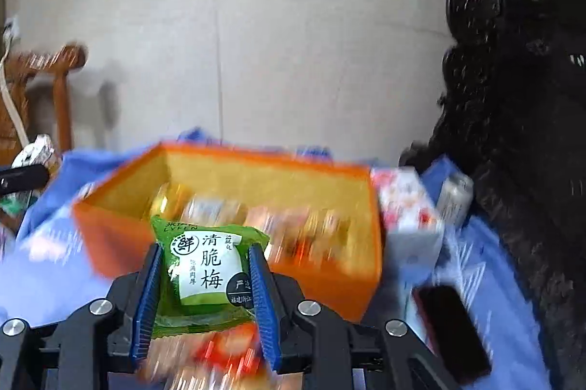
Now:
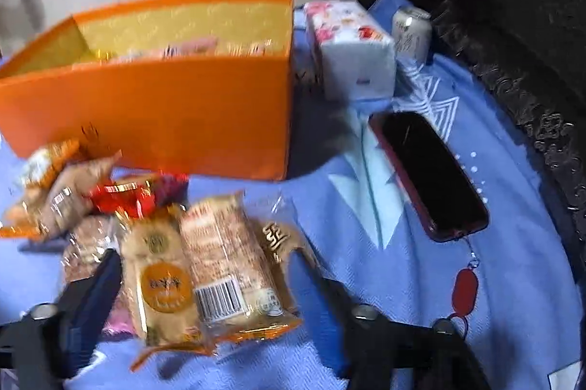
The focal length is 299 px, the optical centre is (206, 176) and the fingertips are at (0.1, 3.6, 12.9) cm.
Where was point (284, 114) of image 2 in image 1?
[360, 311]
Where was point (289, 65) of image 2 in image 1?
[375, 285]
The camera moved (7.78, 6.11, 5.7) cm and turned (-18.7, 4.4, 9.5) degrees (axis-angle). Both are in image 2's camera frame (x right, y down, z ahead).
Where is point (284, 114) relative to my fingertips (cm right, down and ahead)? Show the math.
In image 1: (360, 311)
Lens distortion: too large to triangulate
Depth by eye ≈ 19.5 cm
Right of the camera ≈ 5.3 cm
Down from the camera ≈ -4.2 cm
From the fingertips = (right, down, depth) − fingertips = (5.3, -4.2, 19.5) − (0.1, 3.6, 12.9) = (5.2, -7.8, 6.6) cm
Is that point where the fingertips would close? no
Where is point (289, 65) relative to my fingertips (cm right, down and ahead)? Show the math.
In image 1: (375, 285)
Lens distortion: too large to triangulate
Depth by eye ≈ 16.8 cm
Right of the camera ≈ 5.0 cm
Down from the camera ≈ -6.7 cm
From the fingertips = (right, down, depth) − fingertips = (5.0, -6.7, 16.8) − (0.1, 3.6, 12.9) = (4.9, -10.3, 3.9) cm
Is that point where the fingertips would close? no
